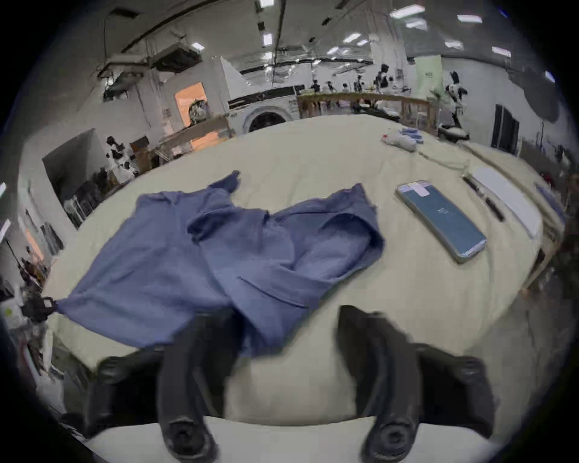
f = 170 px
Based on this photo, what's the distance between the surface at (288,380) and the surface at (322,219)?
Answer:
~6.3 inches
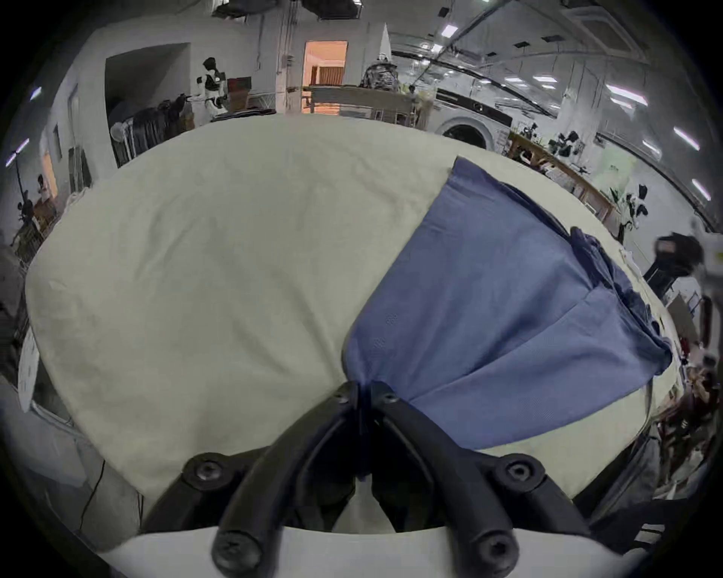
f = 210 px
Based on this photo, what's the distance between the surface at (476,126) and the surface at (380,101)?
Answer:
~26.7 inches
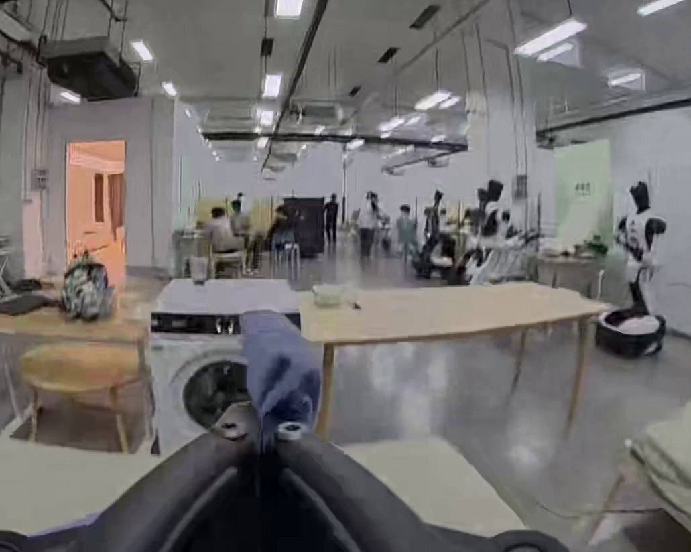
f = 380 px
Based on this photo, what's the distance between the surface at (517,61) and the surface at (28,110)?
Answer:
~333.8 inches
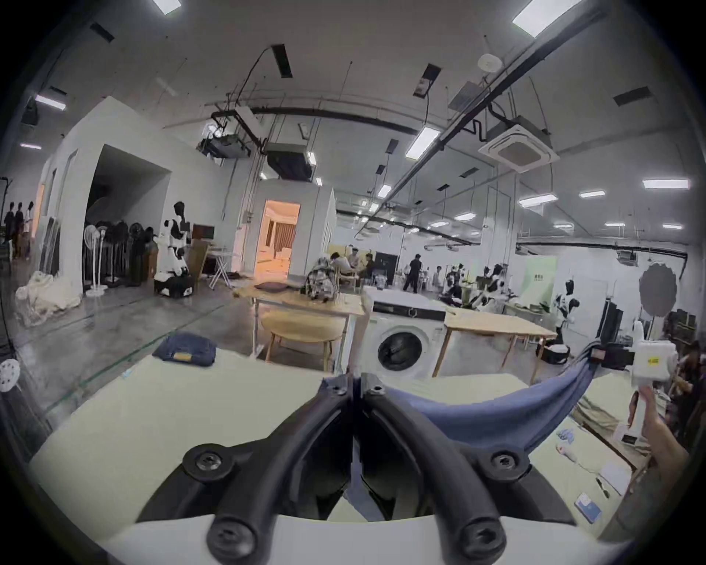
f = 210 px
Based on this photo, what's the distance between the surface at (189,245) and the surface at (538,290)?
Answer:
~325.5 inches
